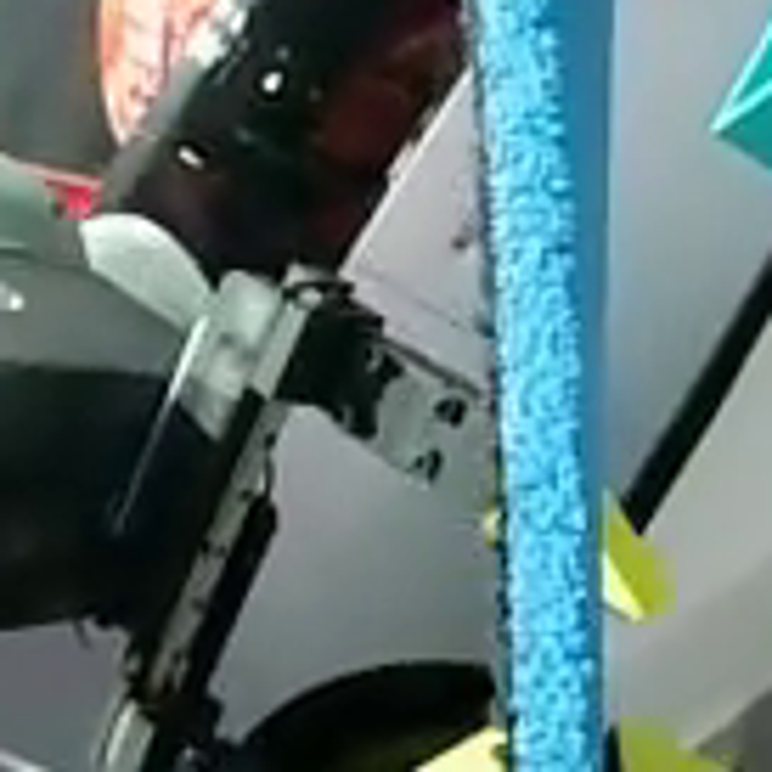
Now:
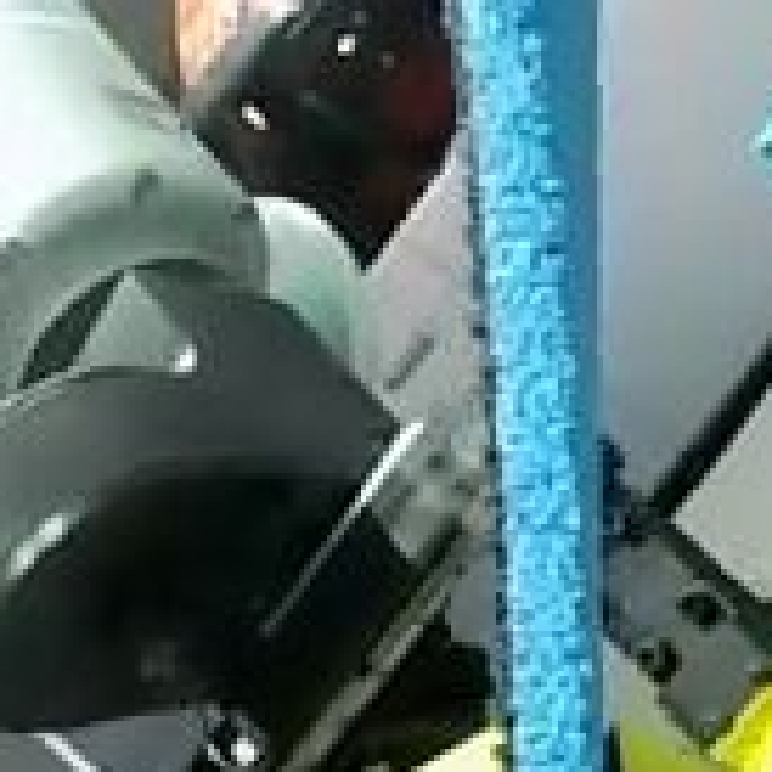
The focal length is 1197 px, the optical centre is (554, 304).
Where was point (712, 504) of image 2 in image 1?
[696, 487]
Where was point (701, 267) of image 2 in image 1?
[658, 256]
